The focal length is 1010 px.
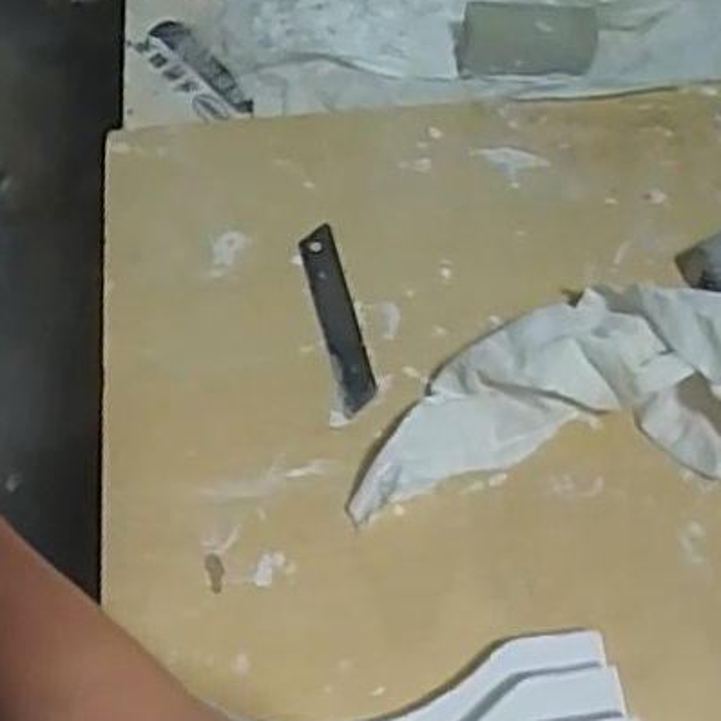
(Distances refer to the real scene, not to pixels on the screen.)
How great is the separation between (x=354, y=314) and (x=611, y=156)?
0.15 metres

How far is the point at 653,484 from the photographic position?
16.33 inches

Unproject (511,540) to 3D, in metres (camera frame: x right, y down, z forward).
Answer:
(0.062, 0.074, 0.408)

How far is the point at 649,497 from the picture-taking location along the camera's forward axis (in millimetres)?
413

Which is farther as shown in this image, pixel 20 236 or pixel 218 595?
pixel 20 236

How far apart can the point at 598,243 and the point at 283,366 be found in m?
0.16

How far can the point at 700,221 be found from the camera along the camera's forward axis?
481 mm

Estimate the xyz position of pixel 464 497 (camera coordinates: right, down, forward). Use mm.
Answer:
(44, 58, 420)

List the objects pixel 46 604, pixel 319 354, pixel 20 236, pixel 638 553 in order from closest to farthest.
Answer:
1. pixel 46 604
2. pixel 638 553
3. pixel 319 354
4. pixel 20 236

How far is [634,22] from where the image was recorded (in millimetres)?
560

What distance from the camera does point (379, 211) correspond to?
0.49 metres

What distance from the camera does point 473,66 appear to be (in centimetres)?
54.8

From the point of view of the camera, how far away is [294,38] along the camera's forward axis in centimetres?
55.6

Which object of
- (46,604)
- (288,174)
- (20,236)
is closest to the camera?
(46,604)

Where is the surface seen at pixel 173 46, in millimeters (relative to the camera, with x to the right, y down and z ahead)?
(-98, -167, 568)

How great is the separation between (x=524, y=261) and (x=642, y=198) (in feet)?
0.23

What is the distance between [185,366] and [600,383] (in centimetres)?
18.2

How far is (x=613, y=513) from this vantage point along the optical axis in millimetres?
411

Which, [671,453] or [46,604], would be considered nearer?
[46,604]

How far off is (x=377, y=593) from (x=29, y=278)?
136.4 centimetres

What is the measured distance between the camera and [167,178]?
0.51m

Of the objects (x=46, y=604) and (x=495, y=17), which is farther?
(x=495, y=17)

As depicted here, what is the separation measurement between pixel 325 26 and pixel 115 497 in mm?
284
